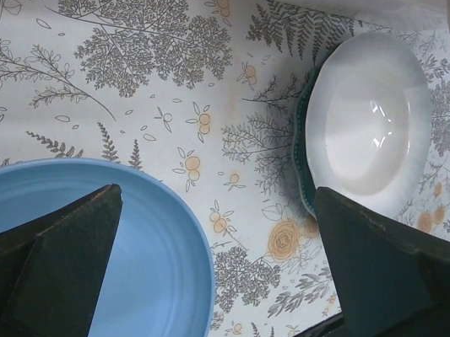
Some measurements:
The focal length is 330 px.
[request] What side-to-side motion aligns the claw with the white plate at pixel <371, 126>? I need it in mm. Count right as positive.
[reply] 159
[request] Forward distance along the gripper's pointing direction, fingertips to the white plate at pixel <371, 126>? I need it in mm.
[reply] 164
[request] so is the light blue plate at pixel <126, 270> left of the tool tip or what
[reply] yes
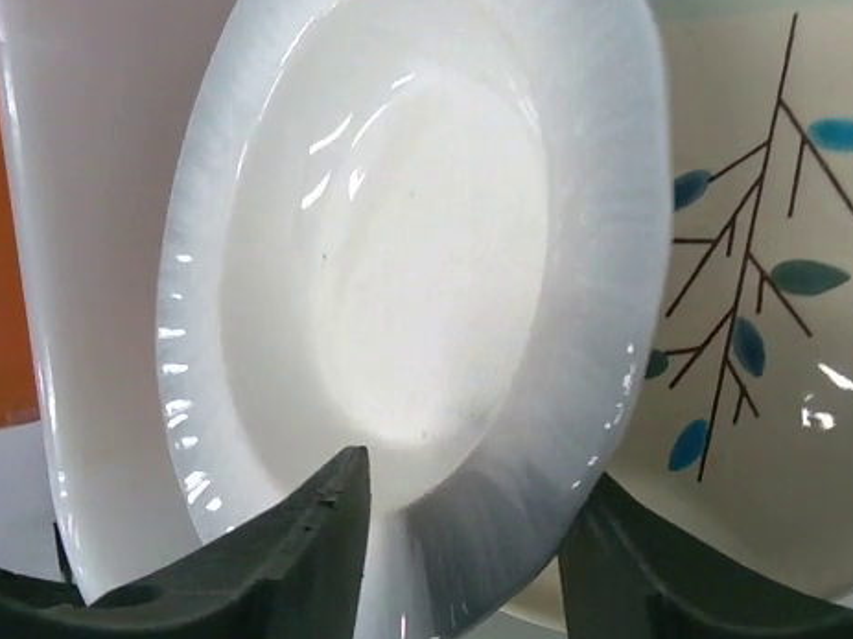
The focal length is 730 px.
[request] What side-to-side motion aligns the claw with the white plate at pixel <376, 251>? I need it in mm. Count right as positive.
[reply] -22
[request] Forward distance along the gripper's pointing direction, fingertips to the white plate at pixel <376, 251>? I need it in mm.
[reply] 59
